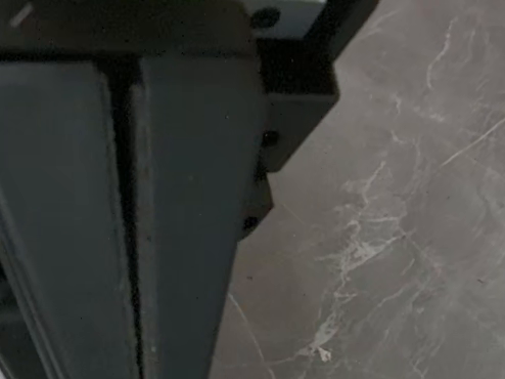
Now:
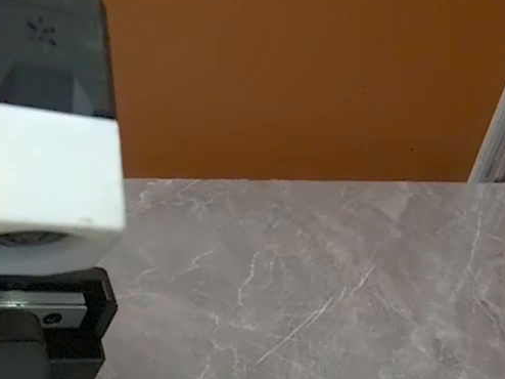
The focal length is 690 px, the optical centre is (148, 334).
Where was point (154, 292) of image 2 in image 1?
hidden
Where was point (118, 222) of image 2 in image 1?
moved
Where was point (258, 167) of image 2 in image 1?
out of view
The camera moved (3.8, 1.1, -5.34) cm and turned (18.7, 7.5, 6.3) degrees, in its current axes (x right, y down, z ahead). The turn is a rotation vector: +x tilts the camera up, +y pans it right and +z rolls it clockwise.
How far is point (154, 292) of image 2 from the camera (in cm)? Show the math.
Same point in image 1: hidden, so can't triangulate
Depth by eye ≈ 54.9 cm
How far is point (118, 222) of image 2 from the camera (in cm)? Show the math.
Same point in image 1: it moved, so can't triangulate
Depth by eye ≈ 12.8 cm
